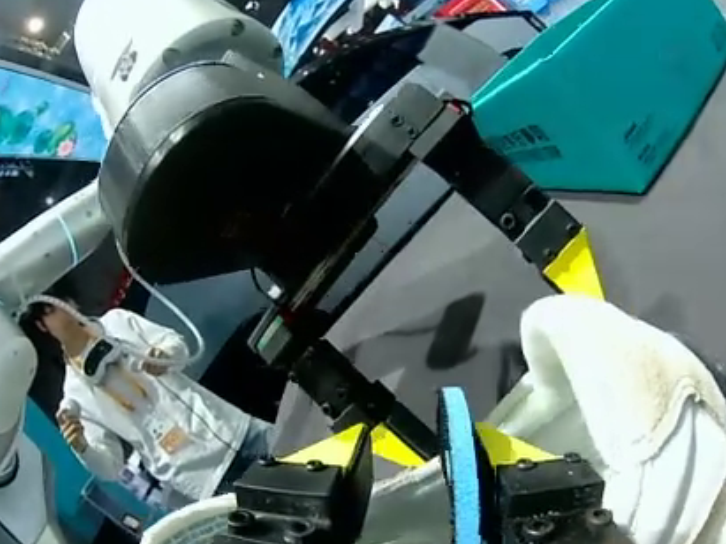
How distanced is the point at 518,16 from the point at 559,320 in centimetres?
314.4

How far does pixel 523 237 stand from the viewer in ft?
0.370

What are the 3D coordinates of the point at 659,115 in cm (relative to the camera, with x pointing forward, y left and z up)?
(22.9, -24.9, 14.4)

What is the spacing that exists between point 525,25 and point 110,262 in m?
4.694

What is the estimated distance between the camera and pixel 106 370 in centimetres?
105.8

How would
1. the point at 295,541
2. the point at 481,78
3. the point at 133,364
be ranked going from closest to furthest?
the point at 295,541 < the point at 481,78 < the point at 133,364

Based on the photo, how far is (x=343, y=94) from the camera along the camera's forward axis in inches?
97.48

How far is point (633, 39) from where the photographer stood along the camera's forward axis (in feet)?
0.698

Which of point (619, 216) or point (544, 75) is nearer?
point (544, 75)

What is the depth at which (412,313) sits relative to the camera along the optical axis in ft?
1.705

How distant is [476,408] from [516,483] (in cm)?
20.9

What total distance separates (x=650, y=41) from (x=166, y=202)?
37.7cm

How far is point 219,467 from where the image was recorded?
1.039 metres

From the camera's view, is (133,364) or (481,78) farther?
(133,364)

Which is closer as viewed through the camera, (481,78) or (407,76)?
(481,78)

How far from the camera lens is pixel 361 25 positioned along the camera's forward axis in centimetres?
540.3

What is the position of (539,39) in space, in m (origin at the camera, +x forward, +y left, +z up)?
(0.533, -0.301, 0.434)

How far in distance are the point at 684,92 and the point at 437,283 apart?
40.4 cm

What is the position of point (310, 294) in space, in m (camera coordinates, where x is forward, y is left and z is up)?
(0.161, 0.023, -0.009)

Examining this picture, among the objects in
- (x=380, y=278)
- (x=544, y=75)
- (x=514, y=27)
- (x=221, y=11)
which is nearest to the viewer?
(x=221, y=11)

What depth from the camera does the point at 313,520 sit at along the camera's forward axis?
0.225 feet

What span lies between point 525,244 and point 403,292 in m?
0.524

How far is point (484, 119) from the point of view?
39.2 cm
